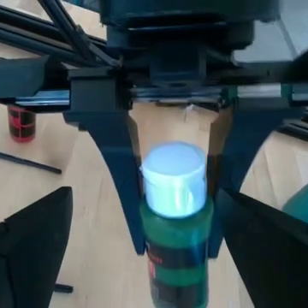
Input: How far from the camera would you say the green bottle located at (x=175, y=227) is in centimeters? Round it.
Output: 11cm
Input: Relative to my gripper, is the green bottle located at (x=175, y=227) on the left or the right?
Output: right
